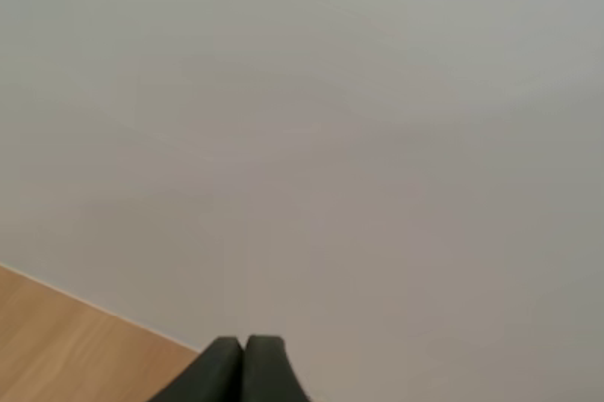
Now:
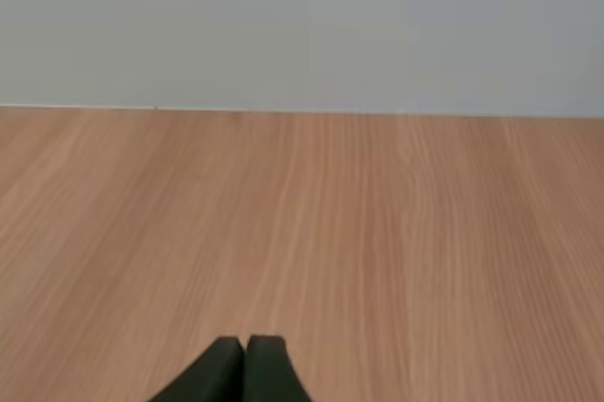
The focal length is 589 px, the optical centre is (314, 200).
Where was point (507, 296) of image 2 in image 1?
out of view
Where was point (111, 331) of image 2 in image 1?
out of view
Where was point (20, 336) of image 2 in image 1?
out of view
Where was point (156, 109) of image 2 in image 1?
[148, 328]
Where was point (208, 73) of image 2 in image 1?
[199, 323]
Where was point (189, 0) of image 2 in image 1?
[203, 277]
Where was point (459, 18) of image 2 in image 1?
[407, 372]
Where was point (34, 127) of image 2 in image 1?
[42, 316]
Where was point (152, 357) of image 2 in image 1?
out of view
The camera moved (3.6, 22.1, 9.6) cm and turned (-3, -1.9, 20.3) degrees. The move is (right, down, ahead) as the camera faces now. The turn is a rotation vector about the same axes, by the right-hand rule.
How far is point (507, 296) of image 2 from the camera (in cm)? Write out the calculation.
Same point in image 1: out of view, so can't triangulate
Depth ≈ 31.0 cm
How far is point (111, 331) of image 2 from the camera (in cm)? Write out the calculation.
Same point in image 1: out of view, so can't triangulate
Depth ≈ 29.6 cm
